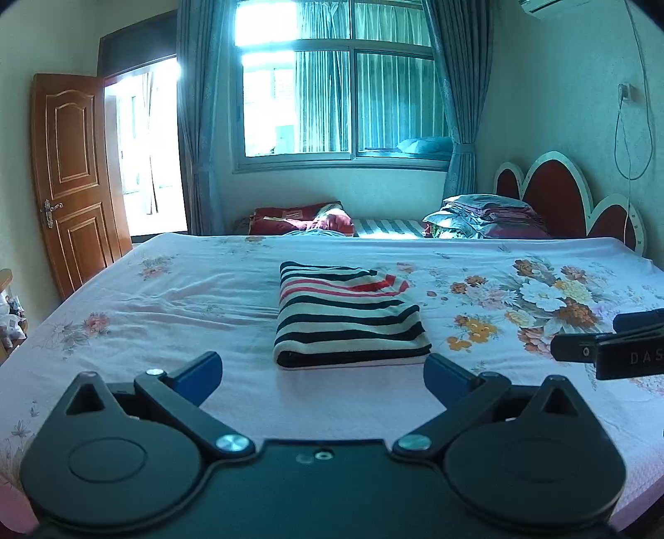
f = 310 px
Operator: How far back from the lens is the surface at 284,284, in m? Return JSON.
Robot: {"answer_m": 0.55}
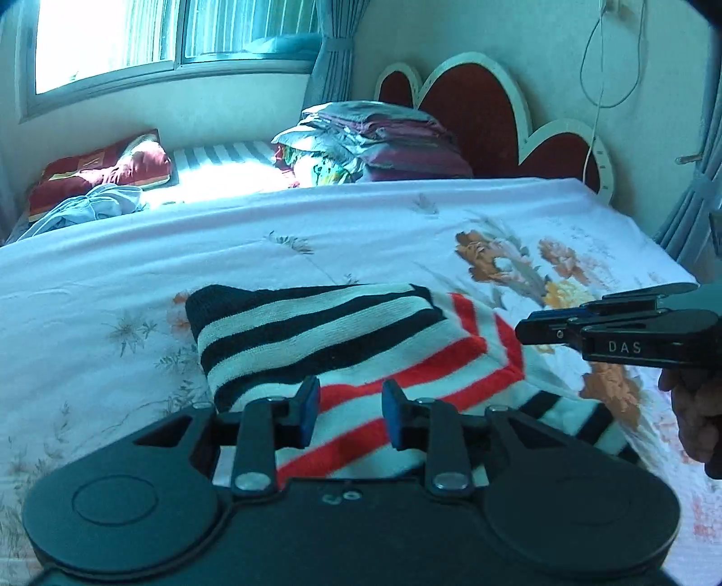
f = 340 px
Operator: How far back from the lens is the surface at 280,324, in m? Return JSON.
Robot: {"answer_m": 0.23}
